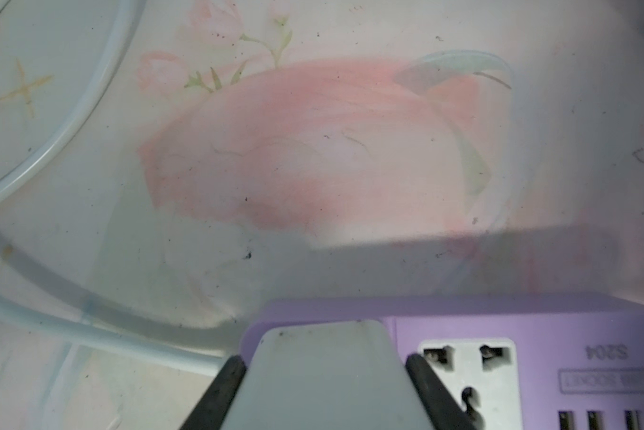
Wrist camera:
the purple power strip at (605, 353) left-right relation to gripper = Right.
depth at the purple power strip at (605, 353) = 109 millimeters.
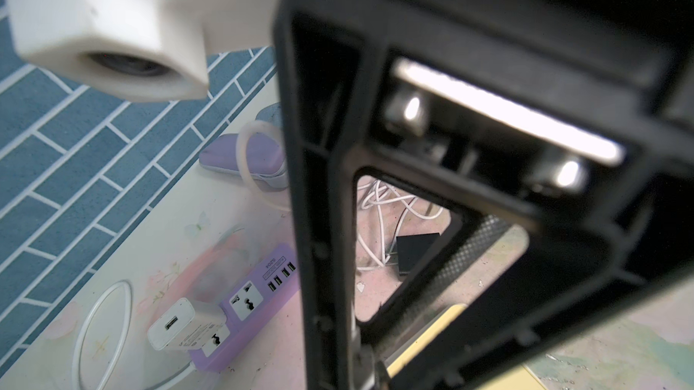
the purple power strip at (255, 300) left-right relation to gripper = Left.
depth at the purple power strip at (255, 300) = 303 millimeters.
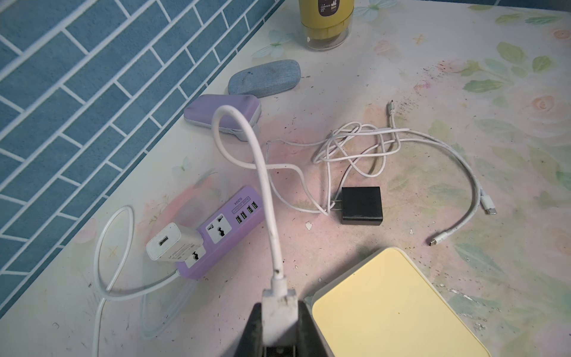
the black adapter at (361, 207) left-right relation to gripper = Right.
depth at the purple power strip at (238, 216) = 303 millimeters.
